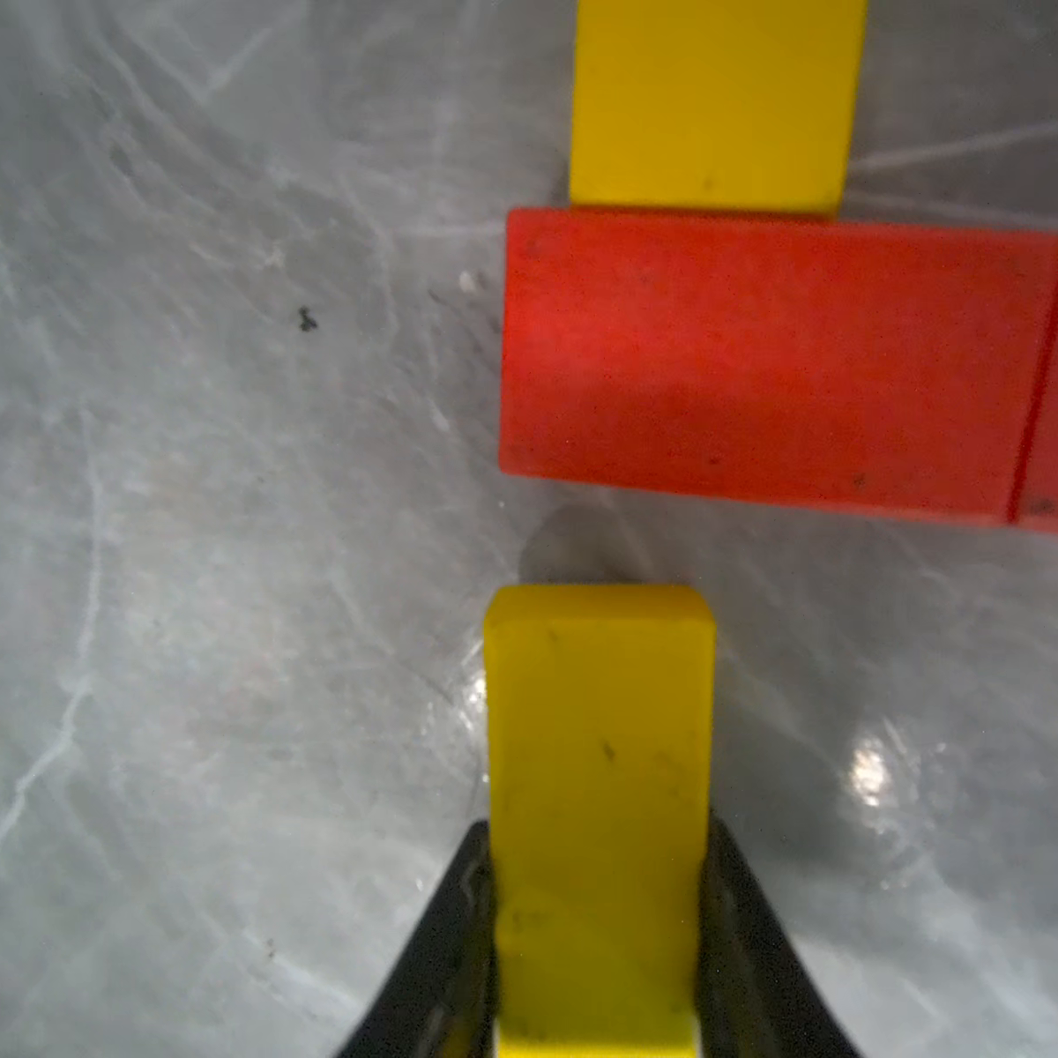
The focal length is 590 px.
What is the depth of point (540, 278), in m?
0.068
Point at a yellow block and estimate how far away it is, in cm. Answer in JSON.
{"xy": [598, 659], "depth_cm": 7.8}
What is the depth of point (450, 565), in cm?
9.3
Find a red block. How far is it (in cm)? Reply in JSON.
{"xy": [745, 358], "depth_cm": 6.7}
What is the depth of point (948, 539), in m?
0.080
